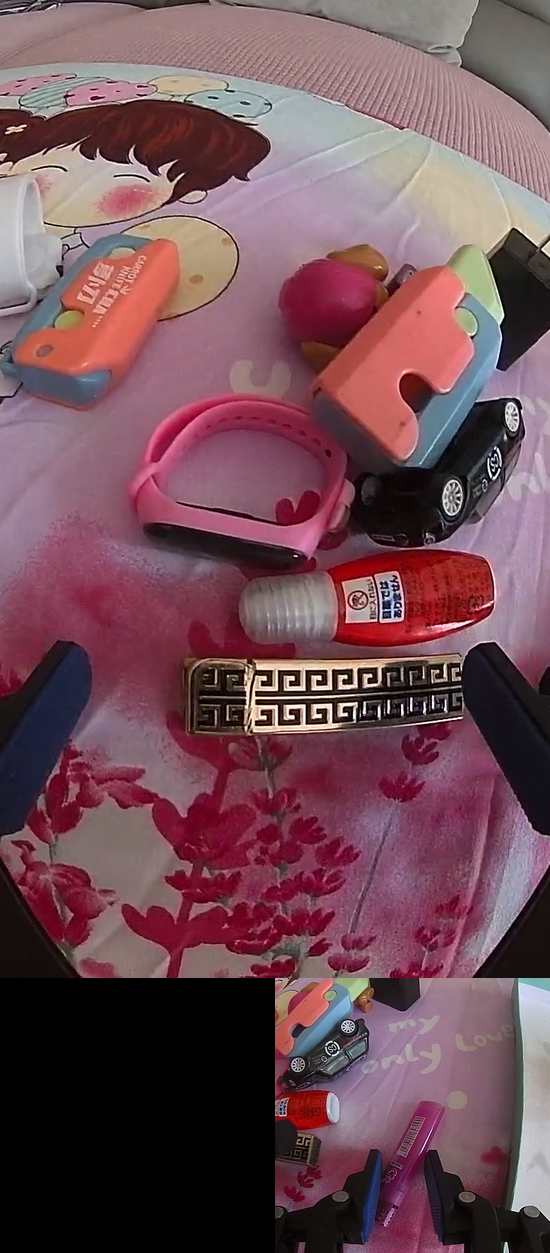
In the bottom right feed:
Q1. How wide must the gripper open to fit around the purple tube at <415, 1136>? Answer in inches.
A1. 0.6 inches

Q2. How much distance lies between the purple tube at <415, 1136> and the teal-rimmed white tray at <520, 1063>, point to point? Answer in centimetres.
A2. 8.0 centimetres

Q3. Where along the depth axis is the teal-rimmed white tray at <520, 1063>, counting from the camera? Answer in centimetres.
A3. 11.9 centimetres

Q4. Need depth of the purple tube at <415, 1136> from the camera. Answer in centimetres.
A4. 12.1 centimetres

